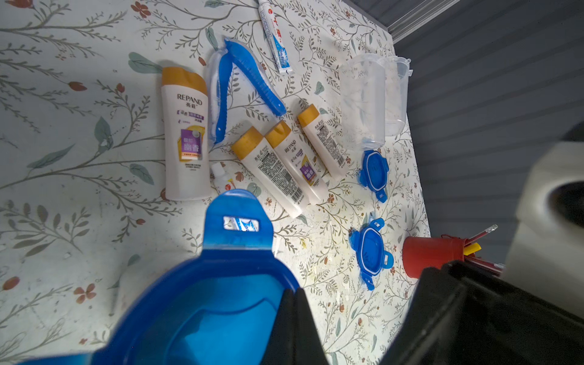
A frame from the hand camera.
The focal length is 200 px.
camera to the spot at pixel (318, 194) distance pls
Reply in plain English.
The spot at pixel (318, 194) sits 29.3 centimetres from the camera.
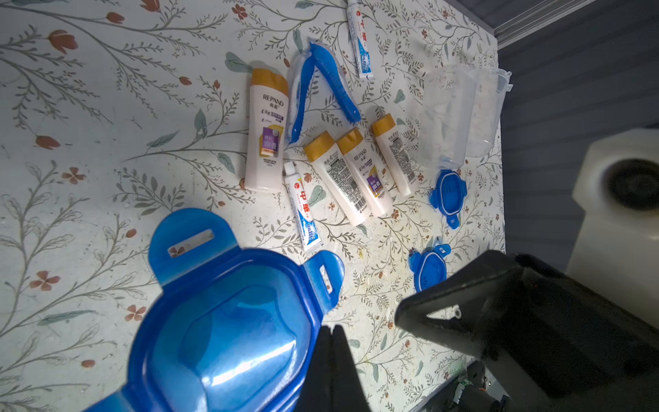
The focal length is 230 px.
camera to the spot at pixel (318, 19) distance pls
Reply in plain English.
The spot at pixel (318, 19) sits 30.0 centimetres from the camera.
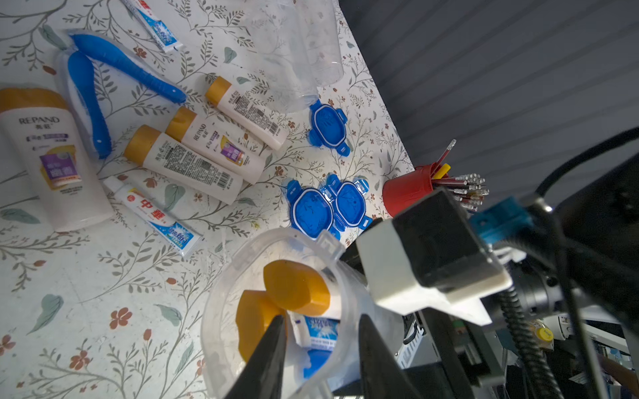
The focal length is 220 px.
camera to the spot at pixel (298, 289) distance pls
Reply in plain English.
The spot at pixel (298, 289) sits 11.3 centimetres from the camera.
